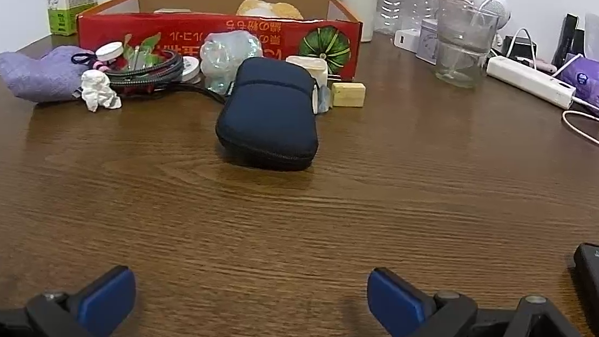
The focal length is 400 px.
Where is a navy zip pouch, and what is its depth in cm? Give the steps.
Pixel: (269, 113)
Opposite edges: (223, 105), (316, 122)
Span in pixels = sqrt((316 - 223)^2 + (122 - 105)^2) = 95 px
True span: about 6.8 cm
Depth = focal length * true span / span in pixels = 400 * 6.8 / 95 = 28.6 cm
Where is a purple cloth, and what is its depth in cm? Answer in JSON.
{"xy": [39, 75], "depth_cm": 33.6}
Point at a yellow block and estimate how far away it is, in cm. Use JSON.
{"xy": [346, 94], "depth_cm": 37.0}
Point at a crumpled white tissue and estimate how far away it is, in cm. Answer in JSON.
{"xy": [100, 91], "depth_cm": 34.4}
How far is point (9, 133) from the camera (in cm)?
31.4
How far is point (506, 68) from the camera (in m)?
0.50
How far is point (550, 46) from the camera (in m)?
0.66
